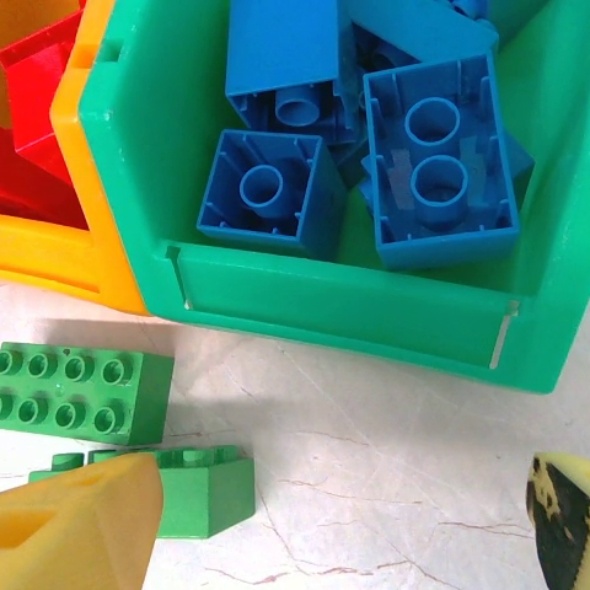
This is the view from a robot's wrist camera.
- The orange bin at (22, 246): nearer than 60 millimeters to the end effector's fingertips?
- No.
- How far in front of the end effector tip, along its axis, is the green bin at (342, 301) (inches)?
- 1.8 inches or so.
